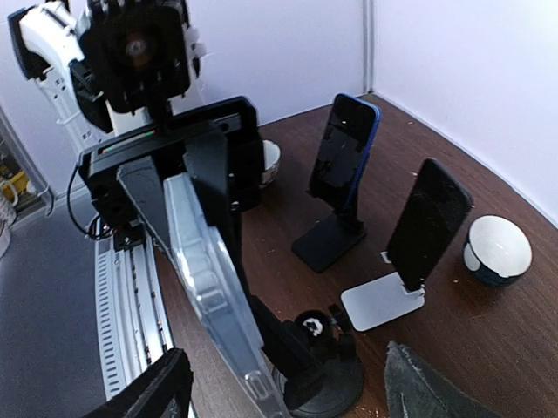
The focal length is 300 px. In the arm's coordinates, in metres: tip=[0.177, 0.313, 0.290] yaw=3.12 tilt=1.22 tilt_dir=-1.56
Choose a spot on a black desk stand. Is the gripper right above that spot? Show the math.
Black desk stand: pixel (336, 234)
Spot straight below the gripper: below the image
Gap right in the image: about 0.056 m
Gap up in the image: about 0.283 m
Image right, in the arm's axes = (cos(yaw), sin(yaw)) = (cos(3.12), sin(3.12)) = (-1.000, 0.022)
Image up, in the arm's axes = (-sin(yaw), cos(yaw)) = (-0.022, -1.000)
Move = gap right * image right + gap up * image up = 0.056 * (-1.000, 0.022) + 0.283 * (-0.022, -1.000) = (-0.062, -0.282) m
Goal = tip + move = (0.177, 0.313) + (-0.062, -0.282) = (0.115, 0.031) m
Length of the move = sqrt((-0.062)^2 + (-0.282)^2) = 0.289 m
Lined up (within 0.02 m)? 0.289 >= 0.02, so no
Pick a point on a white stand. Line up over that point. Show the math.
White stand: pixel (377, 302)
Spot straight below the gripper: below the image
Gap right in the image: about 0.100 m
Gap up in the image: about 0.156 m
Image right, in the arm's axes = (cos(yaw), sin(yaw)) = (cos(3.12), sin(3.12)) = (-1.000, 0.022)
Image up, in the arm's axes = (-sin(yaw), cos(yaw)) = (-0.022, -1.000)
Move = gap right * image right + gap up * image up = 0.100 * (-1.000, 0.022) + 0.156 * (-0.022, -1.000) = (-0.103, -0.154) m
Goal = tip + move = (0.177, 0.313) + (-0.103, -0.154) = (0.074, 0.159) m
Length of the move = sqrt((-0.103)^2 + (-0.154)^2) = 0.185 m
Lined up before moving (within 0.02 m)? 0.185 >= 0.02, so no
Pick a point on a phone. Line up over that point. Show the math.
Phone: pixel (353, 122)
Spot straight below the gripper: below the image
Gap right in the image: about 0.078 m
Gap up in the image: about 0.292 m
Image right, in the arm's axes = (cos(yaw), sin(yaw)) = (cos(3.12), sin(3.12)) = (-1.000, 0.022)
Image up, in the arm's axes = (-sin(yaw), cos(yaw)) = (-0.022, -1.000)
Move = gap right * image right + gap up * image up = 0.078 * (-1.000, 0.022) + 0.292 * (-0.022, -1.000) = (-0.084, -0.290) m
Goal = tip + move = (0.177, 0.313) + (-0.084, -0.290) = (0.093, 0.023) m
Length of the move = sqrt((-0.084)^2 + (-0.290)^2) = 0.302 m
Lined up before moving (within 0.02 m)? 0.302 >= 0.02, so no
